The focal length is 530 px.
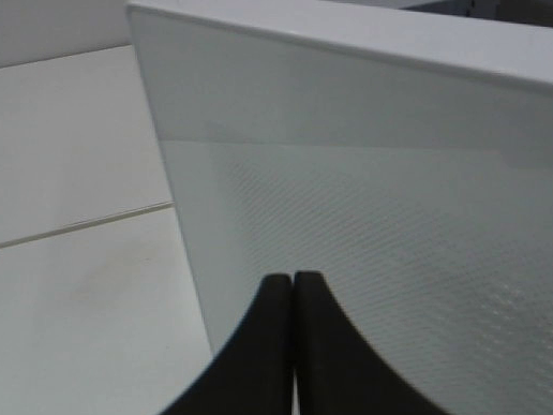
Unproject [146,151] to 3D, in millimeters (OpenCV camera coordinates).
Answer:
(-167, -72, 682)

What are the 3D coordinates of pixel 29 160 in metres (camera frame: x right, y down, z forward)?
(-0.323, -0.062, 0.706)

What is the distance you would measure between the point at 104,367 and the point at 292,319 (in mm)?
337

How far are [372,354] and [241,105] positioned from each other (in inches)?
5.05

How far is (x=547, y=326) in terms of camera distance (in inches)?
5.66

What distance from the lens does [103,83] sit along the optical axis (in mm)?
926

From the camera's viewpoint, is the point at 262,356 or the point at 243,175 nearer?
the point at 262,356

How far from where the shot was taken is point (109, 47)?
3.281 feet

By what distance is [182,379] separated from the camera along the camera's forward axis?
0.377m

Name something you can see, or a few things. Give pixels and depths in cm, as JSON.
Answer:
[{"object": "white microwave door", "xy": [402, 236], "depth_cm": 16.9}]

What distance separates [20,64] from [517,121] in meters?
1.036

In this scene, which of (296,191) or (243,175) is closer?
(296,191)

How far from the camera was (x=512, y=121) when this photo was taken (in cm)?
12.1

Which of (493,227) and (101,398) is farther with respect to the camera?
(101,398)

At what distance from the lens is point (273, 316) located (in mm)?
97

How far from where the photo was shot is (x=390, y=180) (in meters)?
0.159

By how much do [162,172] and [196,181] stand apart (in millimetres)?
392

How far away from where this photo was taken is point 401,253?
0.173m
